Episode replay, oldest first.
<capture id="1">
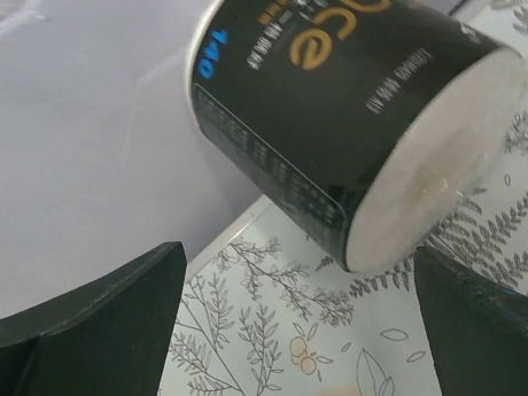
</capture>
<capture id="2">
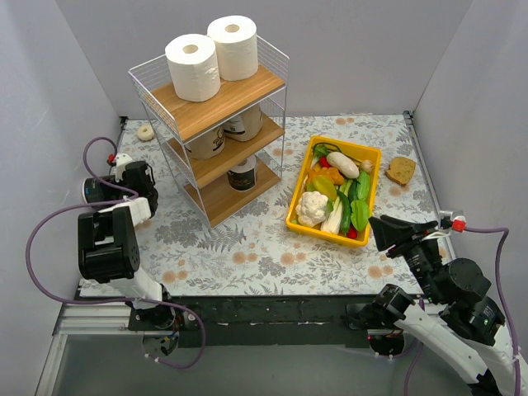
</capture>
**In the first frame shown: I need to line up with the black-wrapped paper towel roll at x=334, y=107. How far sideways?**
Roughly 0.011 metres to the right for the black-wrapped paper towel roll at x=334, y=107.

